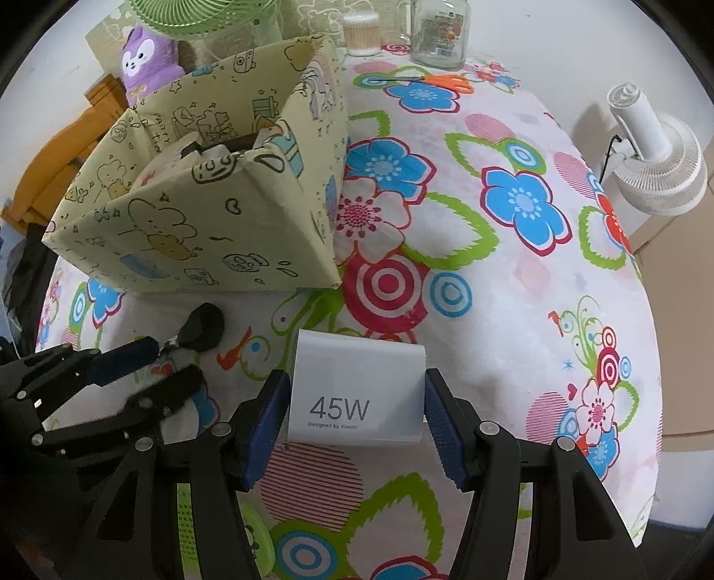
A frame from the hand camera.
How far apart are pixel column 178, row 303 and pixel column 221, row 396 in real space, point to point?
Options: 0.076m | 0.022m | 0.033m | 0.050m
0.076m
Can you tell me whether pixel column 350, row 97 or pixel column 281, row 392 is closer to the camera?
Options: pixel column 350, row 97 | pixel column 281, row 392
pixel column 281, row 392
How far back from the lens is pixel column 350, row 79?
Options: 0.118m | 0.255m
0.255m
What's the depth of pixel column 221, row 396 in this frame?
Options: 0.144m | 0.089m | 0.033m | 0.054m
0.144m
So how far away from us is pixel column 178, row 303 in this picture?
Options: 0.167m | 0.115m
0.167m
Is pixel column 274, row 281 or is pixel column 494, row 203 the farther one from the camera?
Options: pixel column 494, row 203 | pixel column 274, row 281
pixel column 494, row 203
